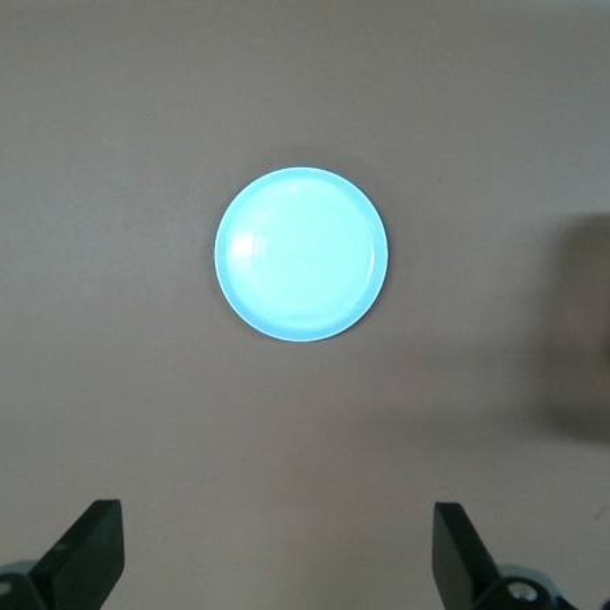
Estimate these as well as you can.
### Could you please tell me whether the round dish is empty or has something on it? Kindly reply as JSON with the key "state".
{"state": "empty"}

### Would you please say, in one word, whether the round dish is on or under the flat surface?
On

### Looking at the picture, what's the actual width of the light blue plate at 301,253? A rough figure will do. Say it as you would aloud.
nineteen centimetres

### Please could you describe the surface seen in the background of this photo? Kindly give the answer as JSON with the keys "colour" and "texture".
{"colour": "greyish beige", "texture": "smooth"}

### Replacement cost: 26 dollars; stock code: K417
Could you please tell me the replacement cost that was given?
26 dollars

